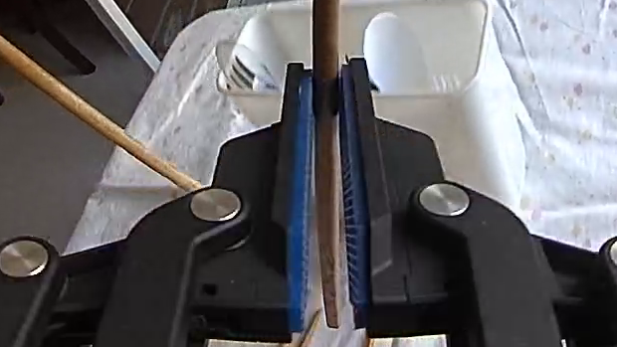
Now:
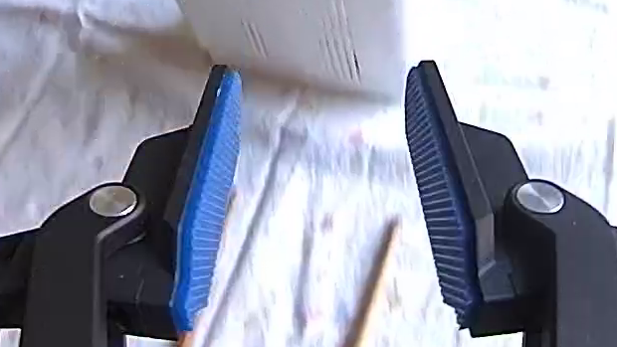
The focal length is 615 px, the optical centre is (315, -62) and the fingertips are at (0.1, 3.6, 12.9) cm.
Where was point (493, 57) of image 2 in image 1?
[579, 177]
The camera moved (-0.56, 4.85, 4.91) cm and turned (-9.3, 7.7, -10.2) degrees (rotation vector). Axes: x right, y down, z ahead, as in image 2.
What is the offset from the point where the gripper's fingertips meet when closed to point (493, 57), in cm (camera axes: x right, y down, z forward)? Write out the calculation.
Match in image 1: (579, 177)
Lens distortion: too large to triangulate
Depth ≈ 33.8 cm
Right of the camera ≈ 10.2 cm
Down from the camera ≈ 6.8 cm
From the fingertips = (right, down, depth) − fingertips = (10.2, 6.8, 33.8) − (0.1, 3.6, 12.9) = (10.1, 3.2, 20.9) cm
Between the fingers? no
